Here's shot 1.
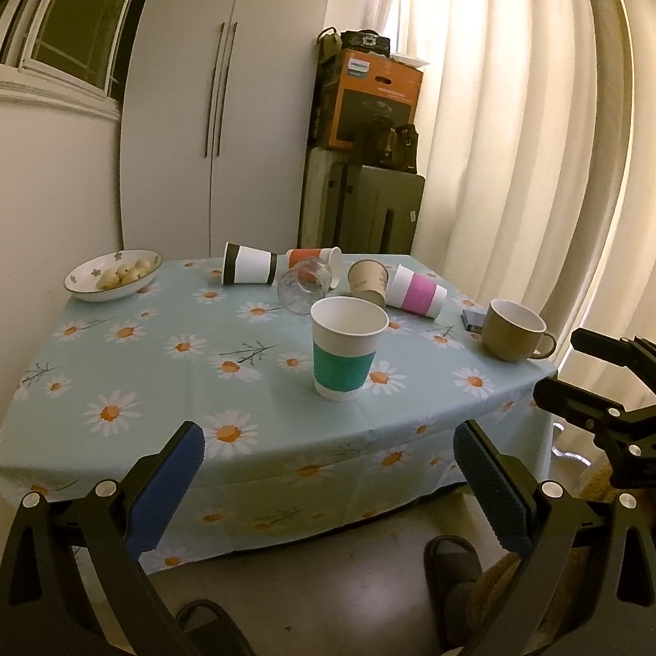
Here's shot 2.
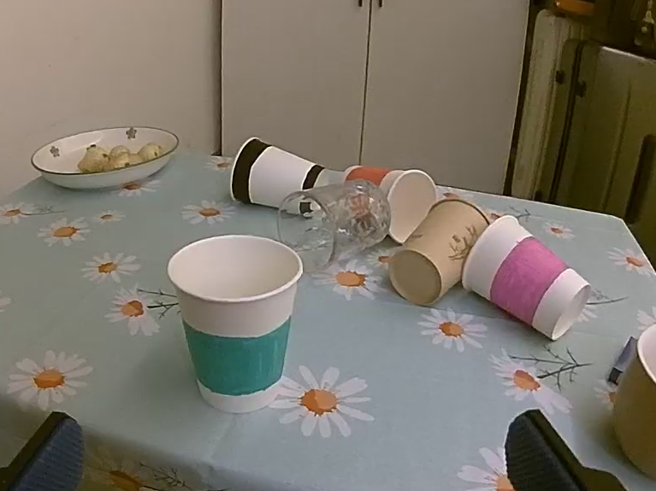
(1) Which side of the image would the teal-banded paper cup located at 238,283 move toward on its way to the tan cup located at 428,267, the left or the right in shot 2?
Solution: right
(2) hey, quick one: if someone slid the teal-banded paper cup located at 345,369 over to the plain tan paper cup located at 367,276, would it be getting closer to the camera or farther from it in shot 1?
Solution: farther
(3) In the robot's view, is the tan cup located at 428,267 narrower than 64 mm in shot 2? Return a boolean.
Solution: true
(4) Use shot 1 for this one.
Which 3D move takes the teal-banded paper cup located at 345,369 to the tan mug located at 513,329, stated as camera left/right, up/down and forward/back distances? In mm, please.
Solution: 244 right, 43 up and 91 forward
